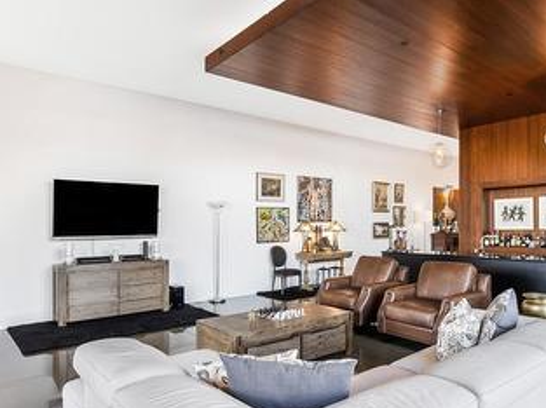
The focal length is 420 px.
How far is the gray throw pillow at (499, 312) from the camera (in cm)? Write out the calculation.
Edge pixels: (513, 288), (479, 343)
Physical size ≈ 37.3 cm
Apparent size = √((513 - 479)² + (343 - 288)²) = 65 px
Distance from the camera = focal length · physical size / apparent size = 420 · 37.3 / 65 = 241.0 cm
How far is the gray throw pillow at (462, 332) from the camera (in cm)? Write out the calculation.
Edge pixels: (462, 298), (449, 357)
Physical size ≈ 34.3 cm
Apparent size = √((462 - 449)² + (357 - 298)²) = 60 px
Distance from the camera = focal length · physical size / apparent size = 420 · 34.3 / 60 = 240.1 cm
